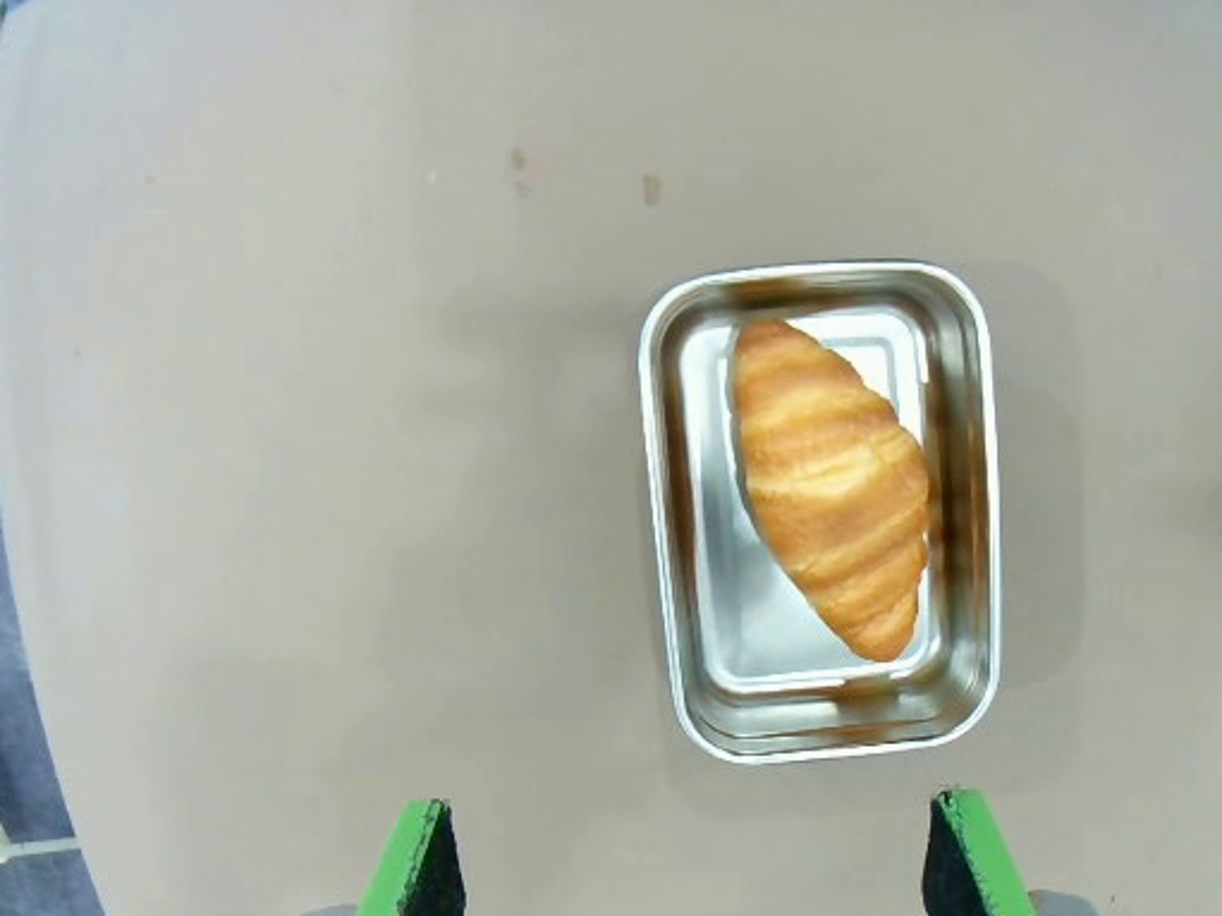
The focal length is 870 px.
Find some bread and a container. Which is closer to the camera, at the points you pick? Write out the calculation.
Bread: at (838, 484), depth ≈ 31.4 cm
Container: at (768, 687), depth ≈ 38.5 cm
Depths: 31.4 < 38.5
Answer: bread
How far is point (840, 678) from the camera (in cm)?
38.2
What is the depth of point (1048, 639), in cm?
37.3
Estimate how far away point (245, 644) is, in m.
0.394
